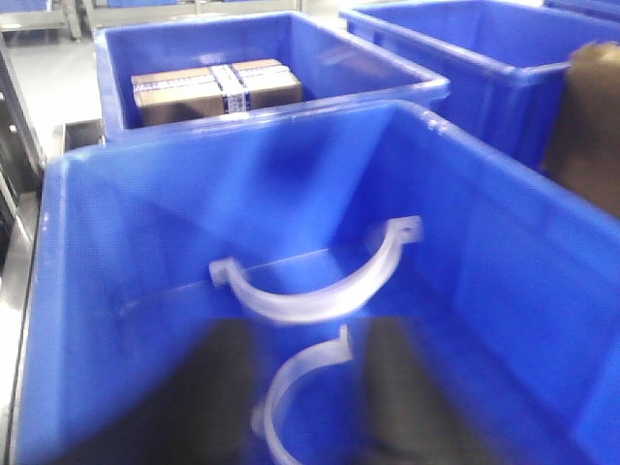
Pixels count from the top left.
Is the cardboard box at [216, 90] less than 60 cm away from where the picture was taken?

No

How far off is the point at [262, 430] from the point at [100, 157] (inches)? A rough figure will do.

10 in

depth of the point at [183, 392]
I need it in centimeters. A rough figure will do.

8 cm

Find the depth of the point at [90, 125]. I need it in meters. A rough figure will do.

0.79 m

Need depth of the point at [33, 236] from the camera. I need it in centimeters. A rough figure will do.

59 cm

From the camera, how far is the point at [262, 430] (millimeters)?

354 mm

